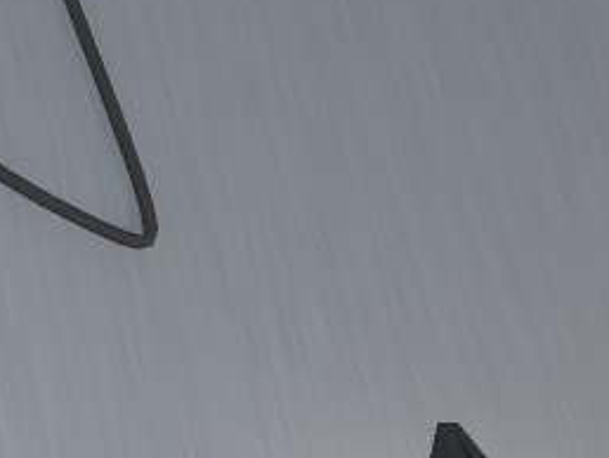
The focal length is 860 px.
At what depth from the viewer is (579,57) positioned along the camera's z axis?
1.078 ft

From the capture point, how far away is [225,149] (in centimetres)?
24.8

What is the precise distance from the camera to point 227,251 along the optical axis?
0.240 m

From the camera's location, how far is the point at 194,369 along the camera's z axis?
0.226 meters

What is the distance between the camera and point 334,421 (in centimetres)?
24.3

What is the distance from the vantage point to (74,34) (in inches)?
9.18

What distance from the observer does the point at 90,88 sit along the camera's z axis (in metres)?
0.231

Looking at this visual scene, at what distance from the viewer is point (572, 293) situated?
0.298 metres

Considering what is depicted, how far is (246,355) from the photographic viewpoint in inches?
9.24
